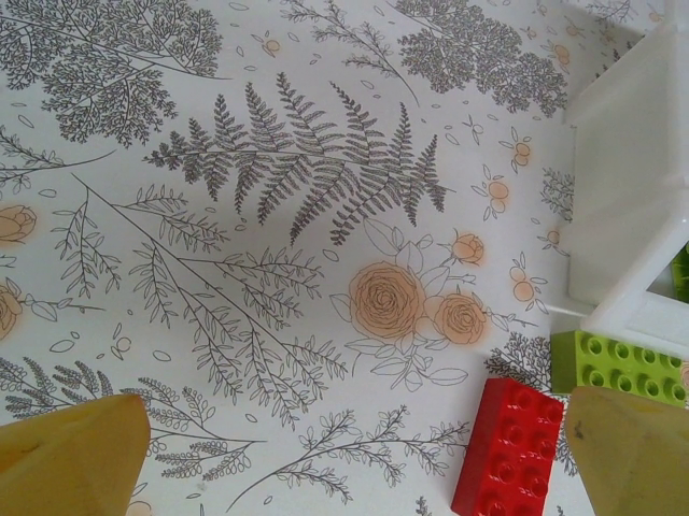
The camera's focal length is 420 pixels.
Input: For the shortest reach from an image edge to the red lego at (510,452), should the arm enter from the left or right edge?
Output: Right.
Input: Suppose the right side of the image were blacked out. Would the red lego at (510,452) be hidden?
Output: Yes.
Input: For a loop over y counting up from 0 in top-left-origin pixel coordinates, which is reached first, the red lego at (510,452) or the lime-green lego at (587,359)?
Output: The lime-green lego.
